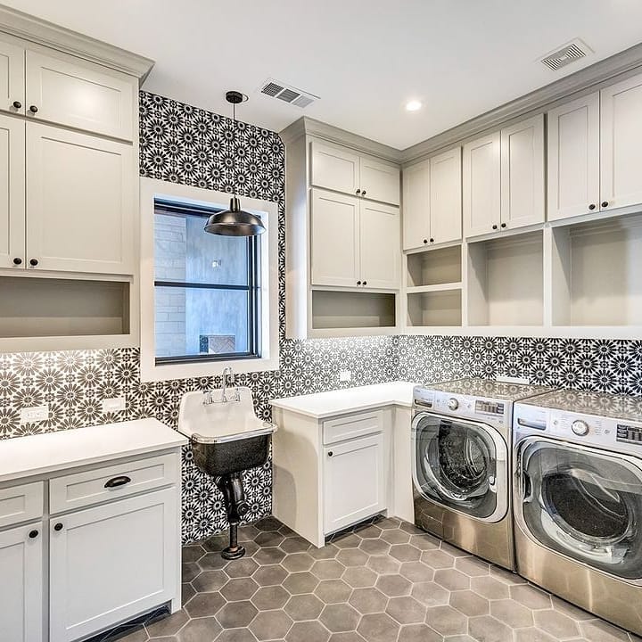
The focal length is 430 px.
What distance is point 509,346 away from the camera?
329 centimetres

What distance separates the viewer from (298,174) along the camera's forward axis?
3.18 metres

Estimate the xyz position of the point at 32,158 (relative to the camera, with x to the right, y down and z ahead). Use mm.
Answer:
(-1388, -783, 2062)

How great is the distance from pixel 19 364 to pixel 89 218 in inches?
34.0

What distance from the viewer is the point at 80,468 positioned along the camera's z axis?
1931 millimetres

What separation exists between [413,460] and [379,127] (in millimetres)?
2464

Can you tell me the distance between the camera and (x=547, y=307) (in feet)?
9.21

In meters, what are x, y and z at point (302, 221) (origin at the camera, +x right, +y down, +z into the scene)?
(-0.13, -0.73, 3.13)

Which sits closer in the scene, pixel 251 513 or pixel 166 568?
pixel 166 568

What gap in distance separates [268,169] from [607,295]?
2.51 meters

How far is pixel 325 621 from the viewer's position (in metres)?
2.14

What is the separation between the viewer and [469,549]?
2.72m

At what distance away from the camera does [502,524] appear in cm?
254

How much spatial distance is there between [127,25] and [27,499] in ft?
7.25

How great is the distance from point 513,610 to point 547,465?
2.48 ft

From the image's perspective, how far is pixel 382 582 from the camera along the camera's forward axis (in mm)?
2453

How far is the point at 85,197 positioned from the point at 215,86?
1.07 m

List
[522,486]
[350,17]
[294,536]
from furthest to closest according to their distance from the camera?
[294,536]
[522,486]
[350,17]

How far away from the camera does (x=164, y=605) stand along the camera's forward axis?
223 cm

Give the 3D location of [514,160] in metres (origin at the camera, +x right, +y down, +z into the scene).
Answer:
(1.32, -1.09, 2.92)

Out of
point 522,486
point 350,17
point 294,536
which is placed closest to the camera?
point 350,17

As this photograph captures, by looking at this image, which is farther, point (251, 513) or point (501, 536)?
point (251, 513)

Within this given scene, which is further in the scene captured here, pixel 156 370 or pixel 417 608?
pixel 156 370
